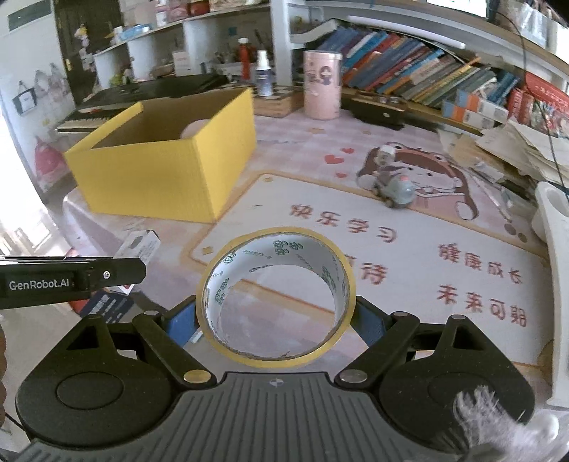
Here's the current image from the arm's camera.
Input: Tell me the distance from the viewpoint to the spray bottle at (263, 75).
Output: 54.9 centimeters.
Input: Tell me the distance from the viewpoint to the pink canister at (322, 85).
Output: 51.6 centimeters.
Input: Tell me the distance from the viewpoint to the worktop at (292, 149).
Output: 47.0 centimeters.
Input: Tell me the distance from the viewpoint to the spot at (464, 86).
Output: 48.1 centimeters.
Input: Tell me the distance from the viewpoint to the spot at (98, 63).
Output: 102.0 centimeters.
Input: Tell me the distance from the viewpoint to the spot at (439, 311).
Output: 22.7 centimeters.
